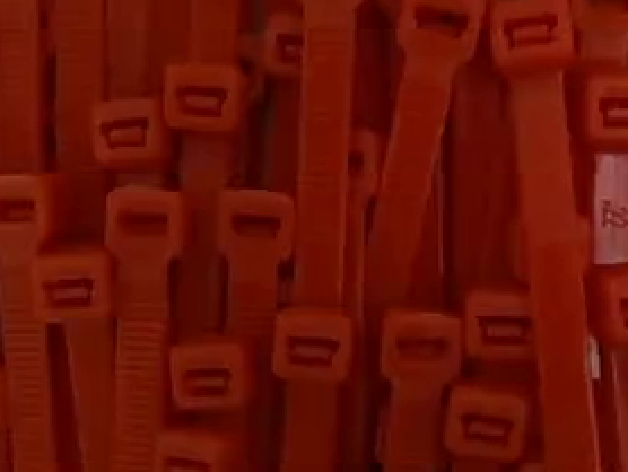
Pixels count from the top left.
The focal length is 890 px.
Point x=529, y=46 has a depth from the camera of 10 centimetres.
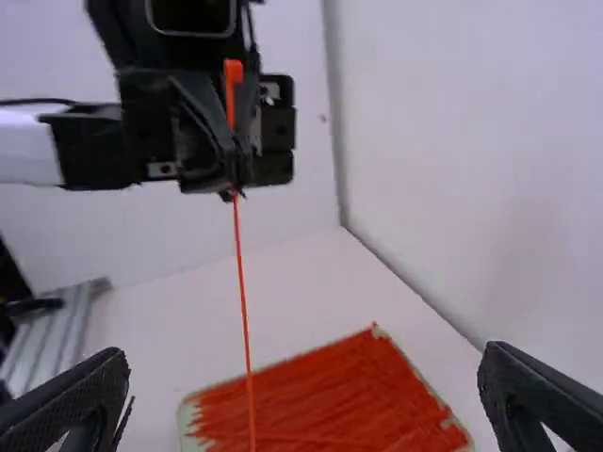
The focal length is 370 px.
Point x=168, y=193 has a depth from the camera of 85 centimetres.
